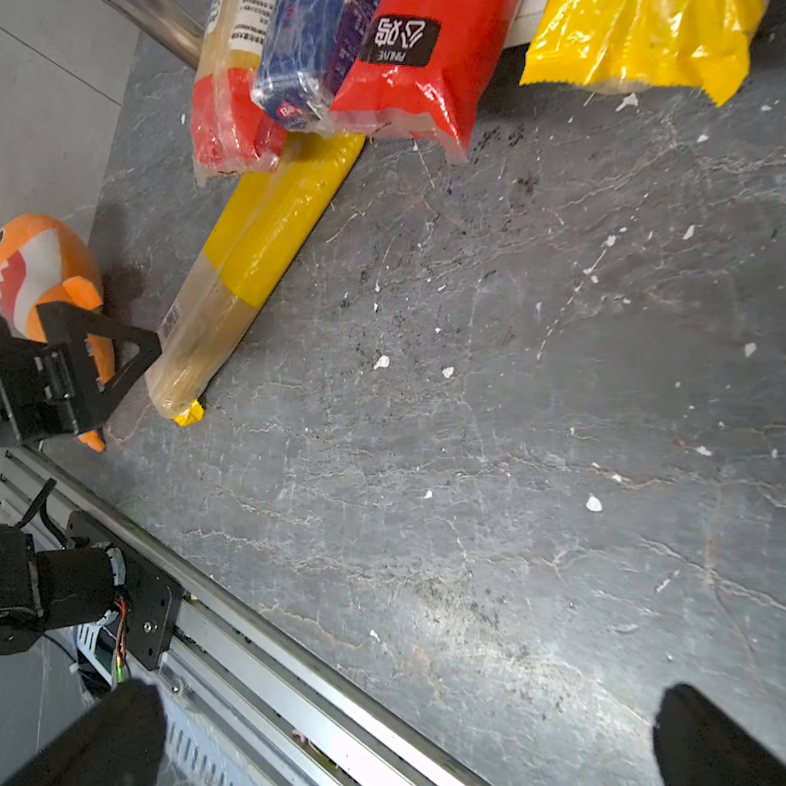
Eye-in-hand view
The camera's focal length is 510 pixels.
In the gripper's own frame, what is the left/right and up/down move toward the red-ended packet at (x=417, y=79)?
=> 0.01 meters right, 0.11 meters up
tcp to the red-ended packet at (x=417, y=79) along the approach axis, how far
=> 0.20 meters
